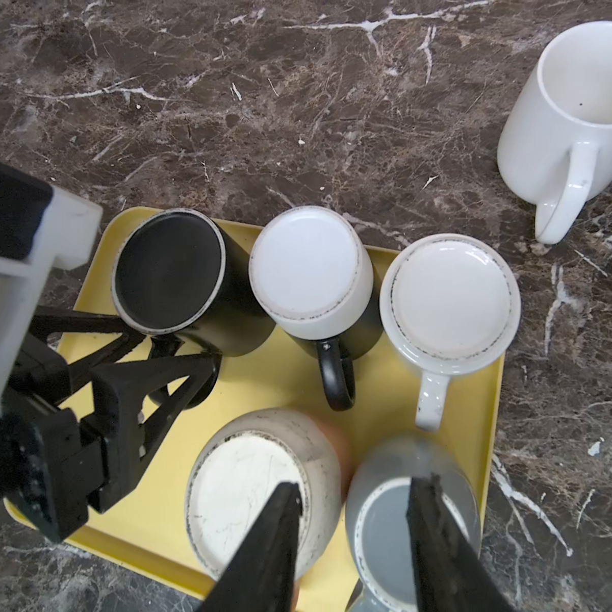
The white mug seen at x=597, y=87 stays where it is. Does the tray seen at x=138, y=536 need to be moved left or right to reach it?
right

So the gripper's too close to the tray seen at x=138, y=536 — which way should it move in the image, up or down?
up

The white mug remains still. In the picture, must the tray seen at x=138, y=536 travel down or up to get to it?
up

